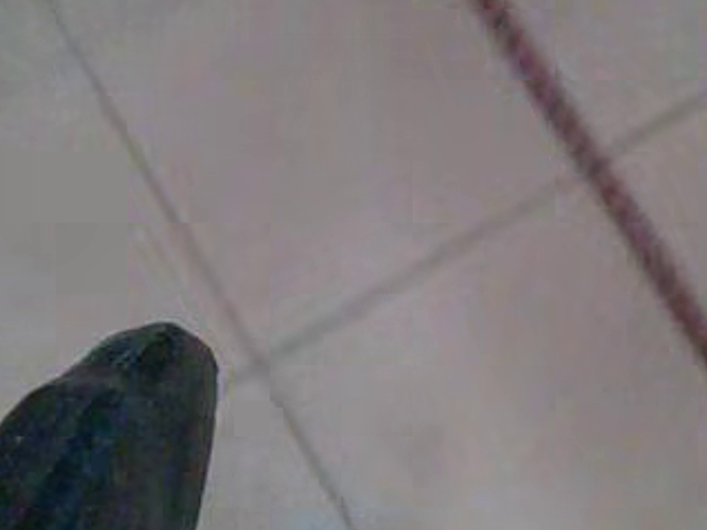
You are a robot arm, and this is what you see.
Operator: What's the depth of the surface at (152, 462) in this frame? Give it in inches. Number only.
Robot: 3.1
Operator: How far away from the viewer does the surface at (556, 170) sit? Give it in inches. Number only.
Robot: 27.2
Operator: Measure the straight-line distance from the surface at (152, 462) to the surface at (315, 341). Give it in inches. Number only.
Robot: 23.8
Operator: Please report the distance between the lens and the surface at (302, 468). Give it in inches. Number only.
Robot: 26.3
